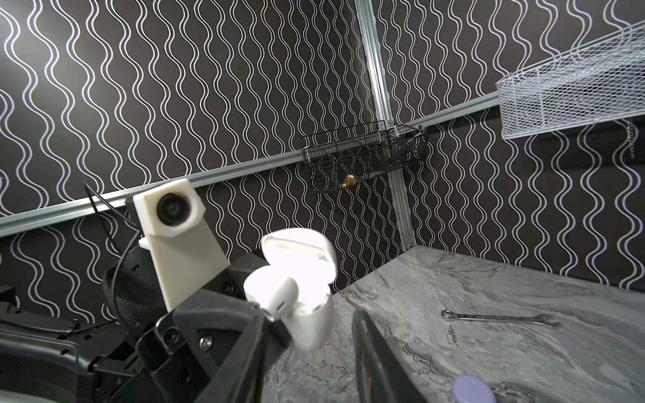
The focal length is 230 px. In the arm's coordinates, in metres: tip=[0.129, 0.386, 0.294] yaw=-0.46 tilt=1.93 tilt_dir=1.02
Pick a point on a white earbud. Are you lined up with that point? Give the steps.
White earbud: at (279, 300)
Spot straight below the gripper: (308, 324)
Error right in the image ≈ -0.010 m
Error up in the image ≈ 0.002 m
Image right, in the arm's axes = (cos(yaw), sin(yaw)) = (cos(-0.46), sin(-0.46)) = (0.896, -0.444)
Image up, in the arm's axes = (-sin(yaw), cos(yaw)) = (0.444, 0.896)
Move = error right · image right + error up · image up = -0.010 · (0.896, -0.444) + 0.002 · (0.444, 0.896) = (-0.008, 0.006) m
New position = tip + move = (0.129, 0.386) + (-0.008, 0.006) = (0.121, 0.392) m
Distance to move = √((-0.008)² + 0.006²) = 0.010 m
Lined up (within 0.02 m)? 0.010 < 0.02, so yes
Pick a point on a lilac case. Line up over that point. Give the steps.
Lilac case: at (473, 389)
Spot straight below the gripper: (308, 324)
Error right in the image ≈ 0.168 m
Error up in the image ≈ 0.192 m, after correcting for the viewing angle (in raw pixels, the point is below the landing spot)
Image right, in the arm's axes = (cos(yaw), sin(yaw)) = (cos(-0.46), sin(-0.46)) = (0.896, -0.444)
Image up, in the arm's axes = (-sin(yaw), cos(yaw)) = (0.444, 0.896)
Move = error right · image right + error up · image up = 0.168 · (0.896, -0.444) + 0.192 · (0.444, 0.896) = (0.236, 0.097) m
New position = tip + move = (0.129, 0.386) + (0.236, 0.097) = (0.365, 0.483) m
Distance to move = √(0.236² + 0.097²) = 0.255 m
Already lined up (within 0.02 m)? 0.255 ≥ 0.02, so no
